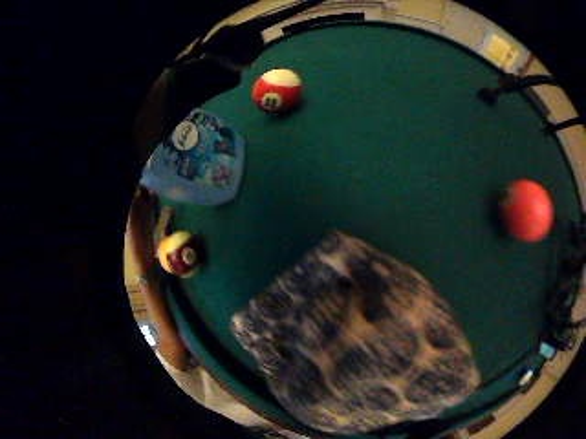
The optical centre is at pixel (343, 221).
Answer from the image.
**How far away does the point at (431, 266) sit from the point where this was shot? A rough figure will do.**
Approx. 107 millimetres

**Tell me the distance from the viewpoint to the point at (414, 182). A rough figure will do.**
Approx. 121 millimetres

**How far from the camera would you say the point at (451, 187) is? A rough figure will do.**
Approx. 113 millimetres

